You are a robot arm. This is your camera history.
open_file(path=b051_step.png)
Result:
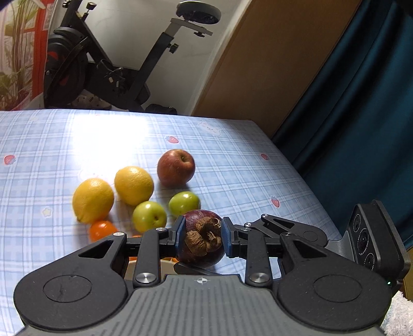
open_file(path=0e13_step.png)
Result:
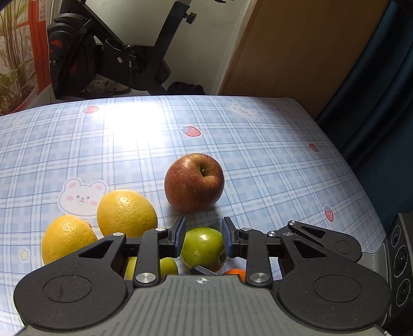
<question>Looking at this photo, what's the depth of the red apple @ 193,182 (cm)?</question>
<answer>17.8 centimeters.</answer>
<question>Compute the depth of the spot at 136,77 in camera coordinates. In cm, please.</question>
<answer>80.3 centimeters.</answer>
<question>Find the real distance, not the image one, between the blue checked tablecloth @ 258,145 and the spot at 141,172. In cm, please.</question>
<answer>19.6 centimeters.</answer>
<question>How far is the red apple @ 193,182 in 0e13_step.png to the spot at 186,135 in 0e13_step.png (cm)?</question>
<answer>12.9 centimeters.</answer>
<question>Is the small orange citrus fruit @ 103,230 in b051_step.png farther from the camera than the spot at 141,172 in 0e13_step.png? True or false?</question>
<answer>False.</answer>
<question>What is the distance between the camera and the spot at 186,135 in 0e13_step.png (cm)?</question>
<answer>28.9 centimeters.</answer>
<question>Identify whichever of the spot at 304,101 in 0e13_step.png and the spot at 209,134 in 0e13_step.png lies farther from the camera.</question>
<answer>The spot at 304,101 in 0e13_step.png.</answer>
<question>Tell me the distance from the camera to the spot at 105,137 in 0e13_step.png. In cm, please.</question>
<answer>24.6 centimeters.</answer>
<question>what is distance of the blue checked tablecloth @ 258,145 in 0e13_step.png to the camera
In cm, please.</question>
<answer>32.1 centimeters.</answer>
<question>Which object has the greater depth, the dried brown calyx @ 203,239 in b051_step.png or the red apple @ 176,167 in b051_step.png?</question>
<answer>The red apple.</answer>
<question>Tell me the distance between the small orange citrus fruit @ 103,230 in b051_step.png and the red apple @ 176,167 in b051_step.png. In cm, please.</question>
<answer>14.3 centimeters.</answer>
